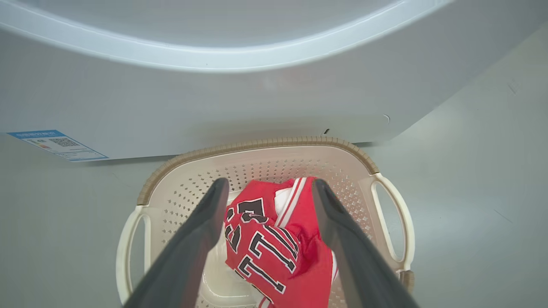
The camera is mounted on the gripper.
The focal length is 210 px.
Question: I want to know how far the spot at (105, 123) is from the camera. Report lengths in millimetres.
Answer: 252mm.

Question: Find the distance between the small blue label at (56, 146) and the camera. Report lengths in millimetres.
Answer: 288mm.

Question: Can you tell if the spot at (292, 34) is more than 100mm away from the camera?
Answer: Yes.

Question: Pick the nearer of the spot at (309, 250) and the spot at (442, 273).
Answer: The spot at (309, 250).

Question: From the camera's point of view, which is nearer: the spot at (136, 139) or the spot at (424, 75)?
Answer: The spot at (424, 75).

Question: What's the depth to the spot at (457, 169), in millimetres?
Answer: 456mm.

